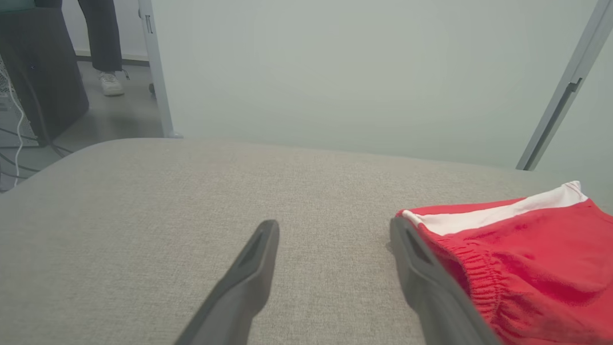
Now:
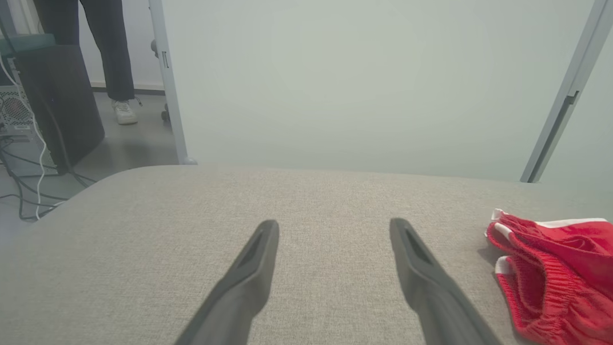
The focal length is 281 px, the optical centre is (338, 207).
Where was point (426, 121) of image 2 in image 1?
[424, 102]
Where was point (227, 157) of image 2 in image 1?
[215, 132]
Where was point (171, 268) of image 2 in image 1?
[143, 248]
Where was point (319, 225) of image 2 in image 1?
[307, 206]
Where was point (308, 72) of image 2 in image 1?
[302, 44]
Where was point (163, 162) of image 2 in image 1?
[150, 136]
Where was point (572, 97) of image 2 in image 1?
[575, 84]
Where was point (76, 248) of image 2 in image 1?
[40, 223]
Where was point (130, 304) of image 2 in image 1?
[94, 286]
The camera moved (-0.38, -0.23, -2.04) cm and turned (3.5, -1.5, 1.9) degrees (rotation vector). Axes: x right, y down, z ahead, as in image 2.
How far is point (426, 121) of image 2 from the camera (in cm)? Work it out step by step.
In image 1: (424, 102)
Lens distortion: small
Without the rotation = (424, 102) rotated by (-3.5, 1.5, -1.9) degrees = (427, 118)
Disparity in y = 118 − 121 = -3 px, too small to triangulate
Depth ≈ 72.7 cm
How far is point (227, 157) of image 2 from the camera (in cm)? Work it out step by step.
In image 1: (215, 132)
Lens distortion: small
Without the rotation = (215, 132) rotated by (-3.5, 1.5, -1.9) degrees = (223, 155)
Disparity in x = 223 − 227 = -4 px, too small to triangulate
Depth ≈ 76.7 cm
